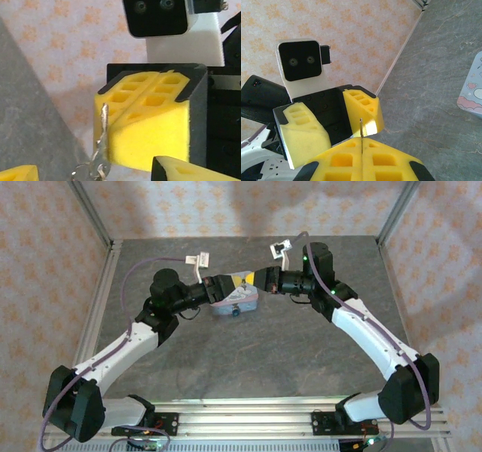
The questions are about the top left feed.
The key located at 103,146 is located 0.7 inches from the end effector's fingertips.
